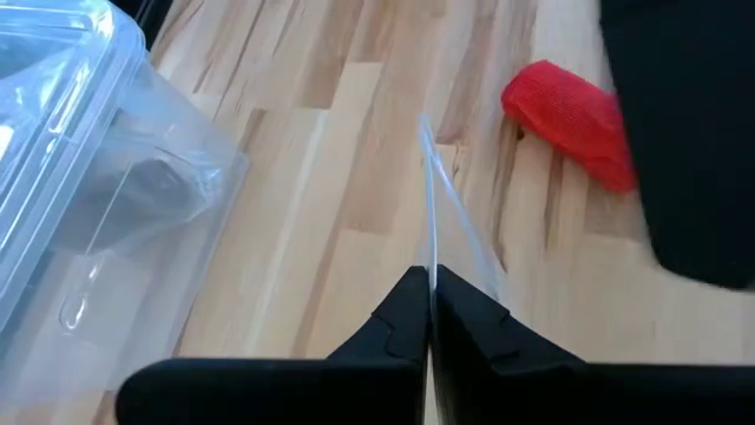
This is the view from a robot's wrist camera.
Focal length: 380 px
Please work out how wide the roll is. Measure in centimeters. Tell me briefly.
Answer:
Probably around 5.3 centimetres.
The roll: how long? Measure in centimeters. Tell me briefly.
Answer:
It's about 9.6 centimetres long.
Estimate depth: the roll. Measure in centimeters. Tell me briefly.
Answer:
About 25.6 centimetres from the camera.
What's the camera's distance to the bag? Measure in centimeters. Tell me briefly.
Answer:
It's about 28.6 centimetres away.
